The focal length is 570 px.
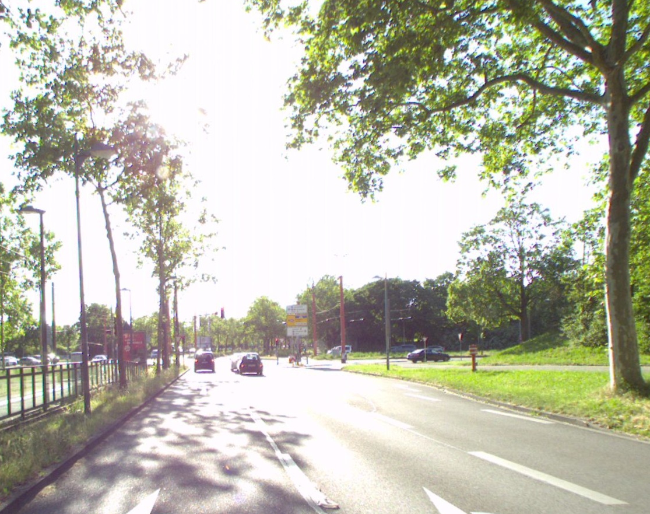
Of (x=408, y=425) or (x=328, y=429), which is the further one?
(x=408, y=425)

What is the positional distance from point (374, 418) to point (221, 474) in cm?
706

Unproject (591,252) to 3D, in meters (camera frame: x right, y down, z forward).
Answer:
(6.06, 0.03, 15.26)

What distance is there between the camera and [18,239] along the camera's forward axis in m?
36.4

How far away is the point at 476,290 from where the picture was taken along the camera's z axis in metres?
45.4

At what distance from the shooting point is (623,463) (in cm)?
832

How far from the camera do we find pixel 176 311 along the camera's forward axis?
4970 cm

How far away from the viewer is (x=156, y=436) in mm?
9731

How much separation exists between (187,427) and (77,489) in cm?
542

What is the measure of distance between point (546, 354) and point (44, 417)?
29.9m

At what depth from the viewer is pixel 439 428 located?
11.7m

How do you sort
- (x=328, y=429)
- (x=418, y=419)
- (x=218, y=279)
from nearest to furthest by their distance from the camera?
(x=328, y=429)
(x=418, y=419)
(x=218, y=279)

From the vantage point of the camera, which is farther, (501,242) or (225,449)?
(501,242)

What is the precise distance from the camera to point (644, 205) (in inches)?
868

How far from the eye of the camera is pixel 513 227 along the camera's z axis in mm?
49610

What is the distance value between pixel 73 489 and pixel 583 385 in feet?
48.9

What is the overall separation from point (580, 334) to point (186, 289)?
1145 inches

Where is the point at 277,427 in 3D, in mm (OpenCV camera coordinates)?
(-1003, 3432, 11325)

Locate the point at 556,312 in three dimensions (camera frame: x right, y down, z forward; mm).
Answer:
(14591, 3872, 41047)

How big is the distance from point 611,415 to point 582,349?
21082mm

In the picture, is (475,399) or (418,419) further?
(475,399)

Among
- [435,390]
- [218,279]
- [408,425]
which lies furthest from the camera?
[218,279]

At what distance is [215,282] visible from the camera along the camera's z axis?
157ft
